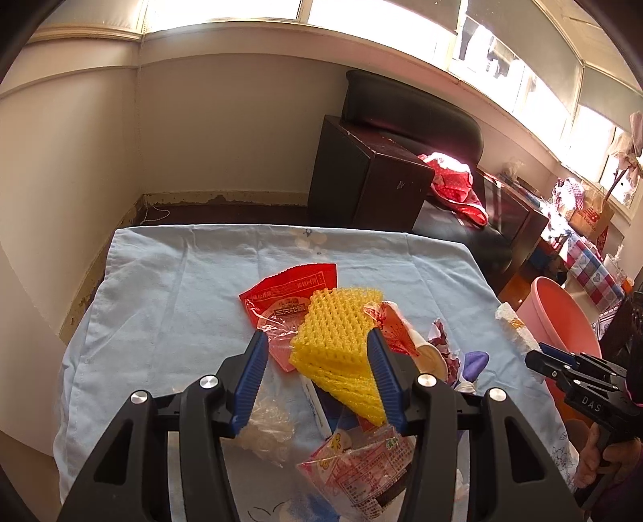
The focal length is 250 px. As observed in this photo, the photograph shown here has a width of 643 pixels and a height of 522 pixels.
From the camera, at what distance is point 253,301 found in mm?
223

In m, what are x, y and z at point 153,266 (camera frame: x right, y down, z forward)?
(-0.180, -0.007, 0.225)

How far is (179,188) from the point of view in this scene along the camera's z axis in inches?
45.26

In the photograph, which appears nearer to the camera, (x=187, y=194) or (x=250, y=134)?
(x=250, y=134)

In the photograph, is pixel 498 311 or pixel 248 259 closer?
pixel 498 311

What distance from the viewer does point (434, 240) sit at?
362mm

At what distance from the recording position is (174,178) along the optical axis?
1095mm

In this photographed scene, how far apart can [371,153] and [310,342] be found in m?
0.518

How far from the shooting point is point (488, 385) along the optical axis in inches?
7.88

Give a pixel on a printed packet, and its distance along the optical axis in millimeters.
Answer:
(369, 461), 99 millimeters

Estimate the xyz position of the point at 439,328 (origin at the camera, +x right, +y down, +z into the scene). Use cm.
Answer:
(11.2, 5.2, 20.7)

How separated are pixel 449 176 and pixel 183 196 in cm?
133.0

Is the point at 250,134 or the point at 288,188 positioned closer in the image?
the point at 250,134

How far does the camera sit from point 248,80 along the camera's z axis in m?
0.827

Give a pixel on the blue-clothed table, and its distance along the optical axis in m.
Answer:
(181,288), 0.223 m

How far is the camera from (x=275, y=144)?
1.105 metres

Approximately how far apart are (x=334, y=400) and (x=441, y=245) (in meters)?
0.306

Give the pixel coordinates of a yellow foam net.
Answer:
(338, 333)

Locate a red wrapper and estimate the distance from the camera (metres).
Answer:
(289, 293), 0.227 metres

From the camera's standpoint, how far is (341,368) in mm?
146

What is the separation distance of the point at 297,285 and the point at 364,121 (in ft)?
3.195
